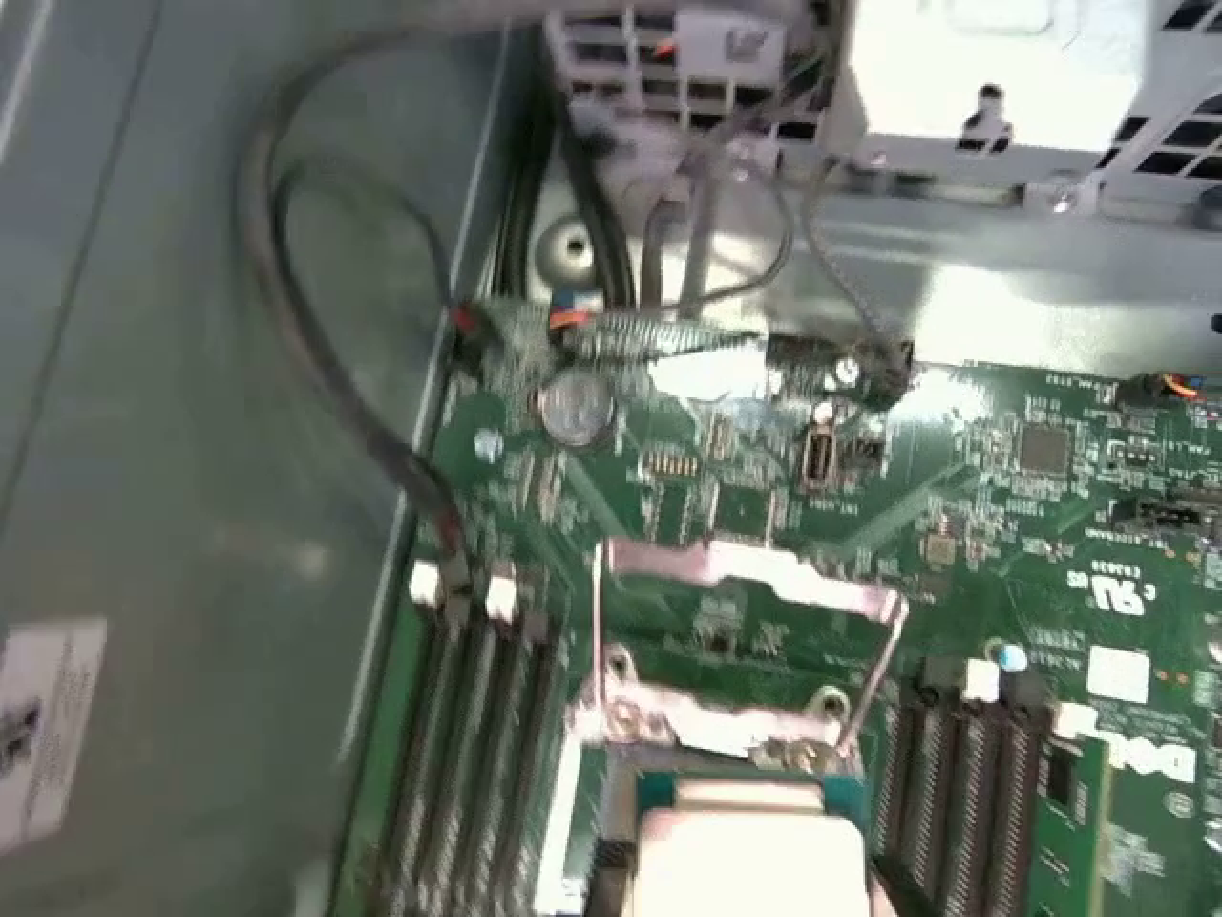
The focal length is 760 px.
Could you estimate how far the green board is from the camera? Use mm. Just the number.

195

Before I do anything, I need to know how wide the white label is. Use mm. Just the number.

15

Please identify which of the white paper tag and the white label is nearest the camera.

white paper tag

